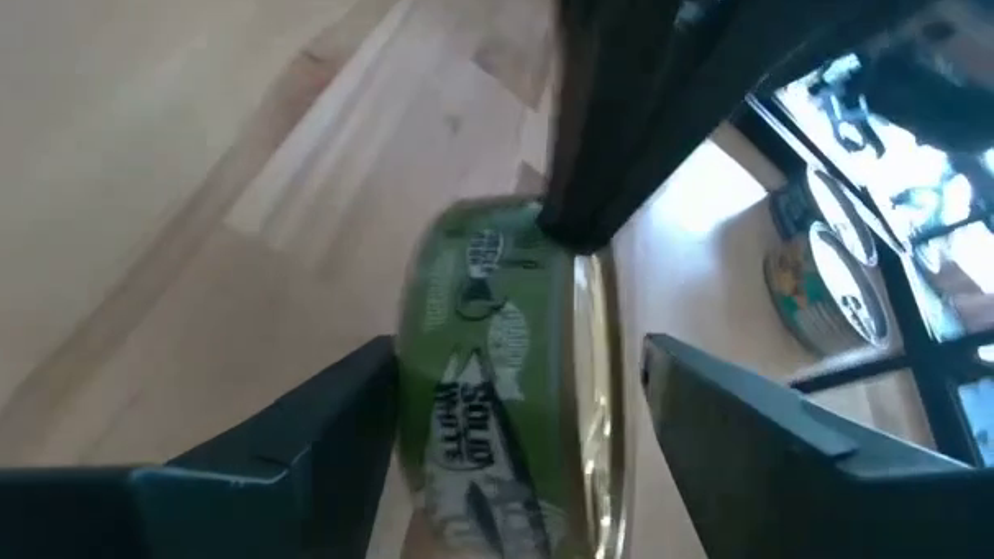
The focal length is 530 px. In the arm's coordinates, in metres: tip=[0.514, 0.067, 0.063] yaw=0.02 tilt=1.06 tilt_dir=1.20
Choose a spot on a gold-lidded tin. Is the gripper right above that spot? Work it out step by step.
Gold-lidded tin: pixel (507, 343)
Spot straight below the gripper: (530, 354)
Offset right in the image ≈ -0.016 m
Offset up in the image ≈ -0.007 m (as if seen from straight overhead; perspective puts the point's pixel above the landing spot)
Image right, in the arm's axes = (cos(yaw), sin(yaw)) = (cos(0.02), sin(0.02)) = (1.000, 0.020)
Image up, in the arm's axes = (-sin(yaw), cos(yaw)) = (-0.020, 1.000)
Move = offset right × image right + offset up × image up = -0.016 × (1.000, 0.020) + (-0.007) × (-0.020, 1.000) = (-0.016, -0.007) m
Goal = tip + move = (0.514, 0.067) + (-0.016, -0.007) = (0.498, 0.060) m
Length of the move = √((-0.016)² + (-0.007)²) = 0.017 m
Lined up (within 0.02 m)? 0.017 < 0.02, so yes
